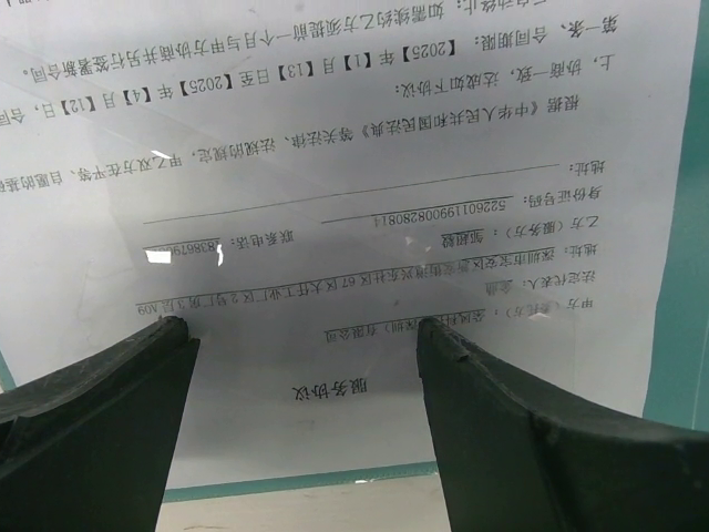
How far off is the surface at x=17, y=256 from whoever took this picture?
Approximately 13.4 cm.
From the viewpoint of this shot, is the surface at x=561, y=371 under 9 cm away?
No.
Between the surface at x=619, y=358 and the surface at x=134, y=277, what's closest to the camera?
The surface at x=134, y=277.
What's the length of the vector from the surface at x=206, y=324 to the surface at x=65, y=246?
Approximately 4.7 cm.
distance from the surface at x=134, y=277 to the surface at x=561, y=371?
Approximately 14.1 cm.
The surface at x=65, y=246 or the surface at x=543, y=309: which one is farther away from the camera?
The surface at x=543, y=309.
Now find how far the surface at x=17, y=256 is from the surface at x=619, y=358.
Approximately 19.3 cm.
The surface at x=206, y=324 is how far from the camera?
Approximately 14.7 cm.
